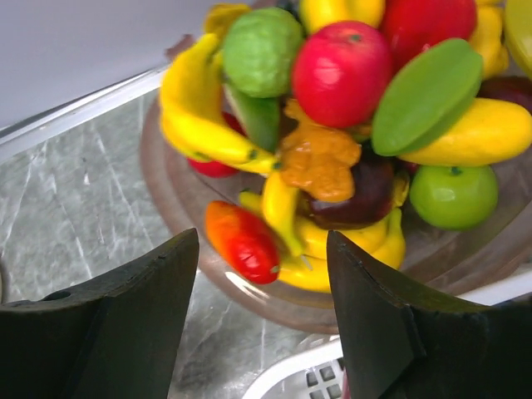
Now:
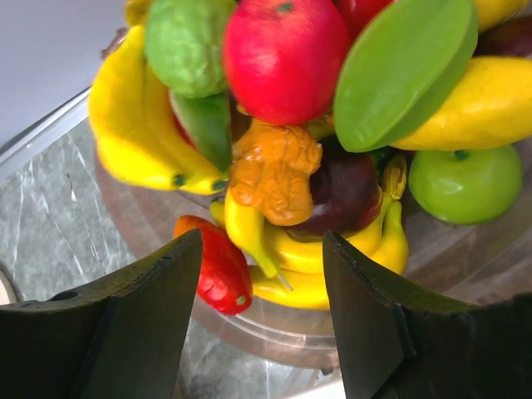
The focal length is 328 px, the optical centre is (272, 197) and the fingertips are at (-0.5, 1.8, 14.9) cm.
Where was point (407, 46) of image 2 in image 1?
[438, 80]
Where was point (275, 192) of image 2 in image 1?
[324, 175]
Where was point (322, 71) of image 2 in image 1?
[373, 89]
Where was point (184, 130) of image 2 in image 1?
[238, 121]
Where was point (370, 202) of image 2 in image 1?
[388, 198]
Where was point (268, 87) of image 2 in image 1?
[332, 93]
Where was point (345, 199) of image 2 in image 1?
[370, 193]
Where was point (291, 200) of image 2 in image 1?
[339, 182]
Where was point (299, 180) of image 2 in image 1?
[345, 168]
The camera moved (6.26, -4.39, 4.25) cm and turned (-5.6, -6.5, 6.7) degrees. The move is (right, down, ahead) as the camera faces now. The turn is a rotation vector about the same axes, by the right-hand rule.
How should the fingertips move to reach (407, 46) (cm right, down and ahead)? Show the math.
Same point in image 1: (438, 80)
Lens distortion: small
Without the rotation = (438, 80) rotated by (5.6, 6.5, -6.7) degrees = (478, 10)
Parallax in x = 478 - 407 = 71 px
Pixels from centre = 478 - 272 = 206 px
Depth = (focal length * move right - pixels from centre * move ahead) / parallax = (328 * 6.26 - 206 * 4.25) / 71 = (2053.28 - 875.5) / 71 = 1177.78 / 71 = 16.6 cm
Right of the camera ≈ 6.9 cm
Down from the camera ≈ -7.7 cm
Offset = (right, down, depth) - fingertips = (6.9, -7.7, 16.6) - (-0.5, 1.8, 14.9) = (7.4, -9.5, 1.7) cm
Between the fingers? no
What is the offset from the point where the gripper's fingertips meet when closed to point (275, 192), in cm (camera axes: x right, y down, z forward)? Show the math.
Same point in image 1: (324, 175)
Lens distortion: small
Without the rotation = (324, 175) rotated by (5.6, 6.5, -6.7) degrees = (359, 133)
Parallax in x = 359 - 275 = 84 px
Pixels from centre = 359 - 272 = 87 px
Depth = (focal length * move right - pixels from centre * move ahead) / parallax = (328 * 6.26 - 87 * 4.25) / 84 = (2053.28 - 369.75) / 84 = 1683.53 / 84 = 20.0 cm
Right of the camera = (x - centre x) * depth / focal length = (275 - 272) * 20.0 / 328 = 0.2 cm
Down from the camera = (y - centre y) * depth / focal length = (192 - 197) * 20.0 / 328 = -0.3 cm
Offset = (right, down, depth) - fingertips = (0.2, -0.3, 20.0) - (-0.5, 1.8, 14.9) = (0.7, -2.1, 5.1) cm
Between the fingers? no
